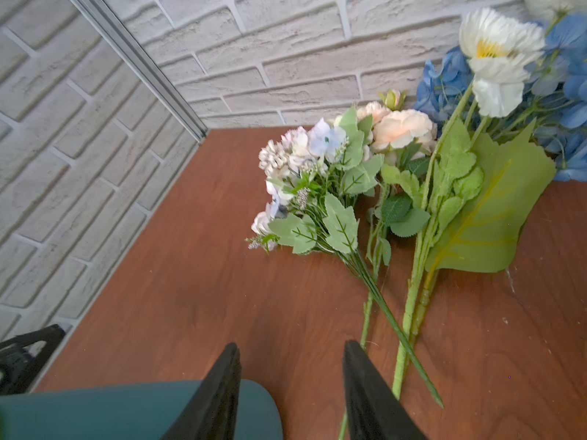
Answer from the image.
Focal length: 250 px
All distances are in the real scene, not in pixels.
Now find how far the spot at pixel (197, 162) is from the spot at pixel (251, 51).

0.266 meters.

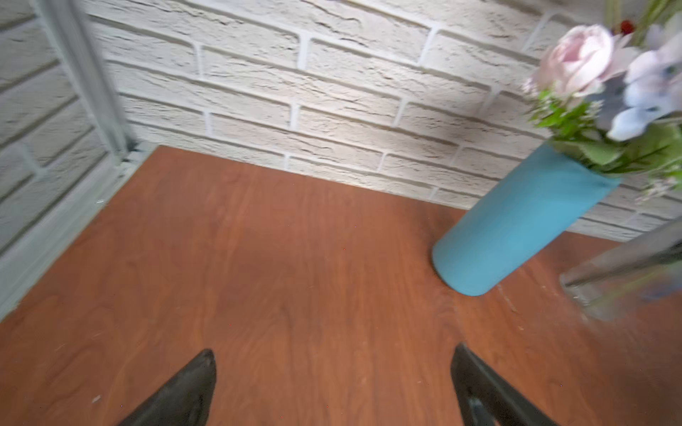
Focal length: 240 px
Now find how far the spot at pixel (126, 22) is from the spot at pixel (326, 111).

0.291 meters.

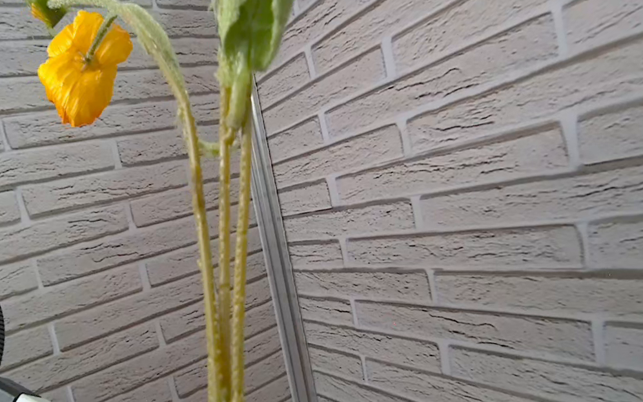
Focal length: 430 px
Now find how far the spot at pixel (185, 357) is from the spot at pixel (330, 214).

0.337 meters.

